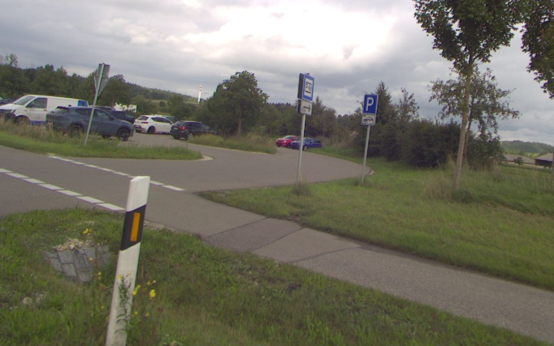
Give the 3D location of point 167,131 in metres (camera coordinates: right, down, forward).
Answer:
(-8.93, -3.30, 40.54)

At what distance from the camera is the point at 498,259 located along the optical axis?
7.60m

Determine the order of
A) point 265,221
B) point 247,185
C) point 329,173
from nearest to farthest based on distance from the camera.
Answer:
point 265,221 → point 247,185 → point 329,173

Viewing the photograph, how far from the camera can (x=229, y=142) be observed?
33176 mm

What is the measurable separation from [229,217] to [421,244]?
347 cm

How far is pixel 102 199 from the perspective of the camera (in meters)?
9.12

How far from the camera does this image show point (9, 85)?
6174cm

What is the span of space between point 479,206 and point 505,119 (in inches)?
523

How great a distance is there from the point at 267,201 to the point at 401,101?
24.1 m

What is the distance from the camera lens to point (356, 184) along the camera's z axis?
49.8 ft

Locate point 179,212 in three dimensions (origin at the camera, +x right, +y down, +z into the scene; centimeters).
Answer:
(-171, 66, 880)

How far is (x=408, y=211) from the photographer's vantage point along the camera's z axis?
10.0 meters

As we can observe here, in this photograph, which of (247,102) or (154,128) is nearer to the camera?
(247,102)

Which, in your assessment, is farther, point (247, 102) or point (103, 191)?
point (247, 102)

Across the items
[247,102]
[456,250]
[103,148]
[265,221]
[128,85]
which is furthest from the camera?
[128,85]

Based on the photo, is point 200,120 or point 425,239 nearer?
point 425,239

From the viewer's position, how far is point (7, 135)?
21.0 meters

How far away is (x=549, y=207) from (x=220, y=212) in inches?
300

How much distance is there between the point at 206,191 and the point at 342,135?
41.4m

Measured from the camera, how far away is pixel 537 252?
26.1ft

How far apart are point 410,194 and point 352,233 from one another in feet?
15.9

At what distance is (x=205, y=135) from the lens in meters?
35.2

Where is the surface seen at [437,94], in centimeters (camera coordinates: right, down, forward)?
(795, -374, 2317)
